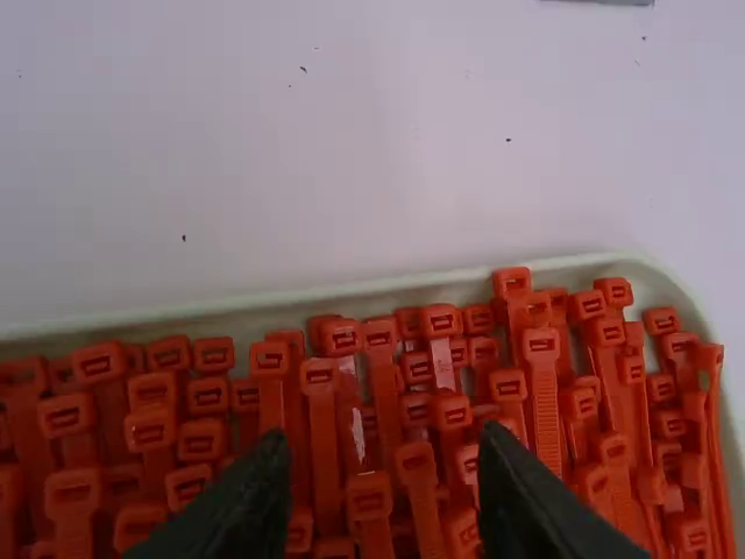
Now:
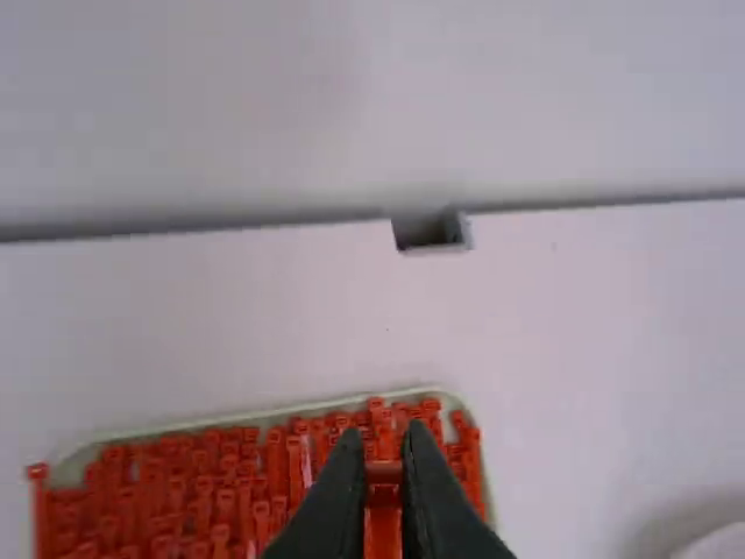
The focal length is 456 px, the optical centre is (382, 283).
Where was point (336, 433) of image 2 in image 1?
[424, 354]
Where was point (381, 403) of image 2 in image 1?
[523, 283]
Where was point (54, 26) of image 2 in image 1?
out of view
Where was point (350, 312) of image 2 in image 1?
[433, 98]
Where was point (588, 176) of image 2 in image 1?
out of view
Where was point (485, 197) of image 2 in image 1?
out of view
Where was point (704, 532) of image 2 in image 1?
out of view
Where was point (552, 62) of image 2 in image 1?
out of view
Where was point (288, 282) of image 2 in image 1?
[294, 20]
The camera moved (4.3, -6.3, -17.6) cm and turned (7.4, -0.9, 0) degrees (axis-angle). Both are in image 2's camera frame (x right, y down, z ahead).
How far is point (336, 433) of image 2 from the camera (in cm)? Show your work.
Same point in image 1: (424, 354)
Lens distortion: small
Corrected for the turn = (424, 354) rotated by (-7.4, 0.9, 0) degrees = (433, 416)
Shift in x = 433 - 336 = 97 px
Pixels from centre = 433 - 382 = 51 px
Depth = (focal length · move right - pixels from centre · move ahead) / shift = (456 · 4.3 - 51 · (-17.6)) / 97 = (1960.8 - (-897.6)) / 97 = 2858.4 / 97 = 29.5 cm
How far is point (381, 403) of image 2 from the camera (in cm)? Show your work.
Same point in image 1: (523, 283)
Lens distortion: small
Corrected for the turn = (523, 283) rotated by (-7.4, 0.9, 0) degrees = (532, 342)
Shift in x = 532 - 381 = 151 px
Pixels from centre = 532 - 382 = 150 px
Depth = (focal length · move right - pixels from centre · move ahead) / shift = (456 · 4.3 - 150 · (-17.6)) / 151 = (1960.8 - (-2640)) / 151 = 4600.8 / 151 = 30.5 cm
